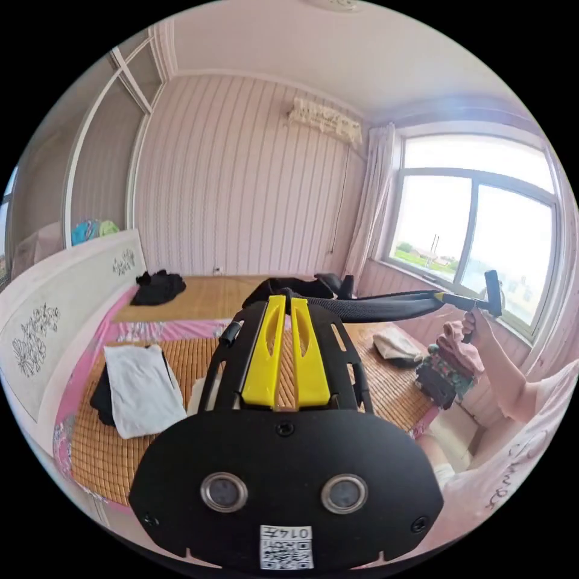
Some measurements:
What's the depth to the spot at x=282, y=423 (centimeters)? Round it.
=> 5 cm
What's the depth to the spot at x=307, y=427 (centimeters)? Round it.
=> 5 cm
What's the depth to the spot at x=309, y=430 (centimeters)? Round it.
=> 4 cm
What's the depth to the spot at x=324, y=418 (centimeters)? Round it.
=> 5 cm
What's the depth to the spot at x=261, y=435 (centimeters)? Round it.
=> 4 cm
What's the depth to the spot at x=359, y=421 (centimeters)? Round it.
=> 5 cm
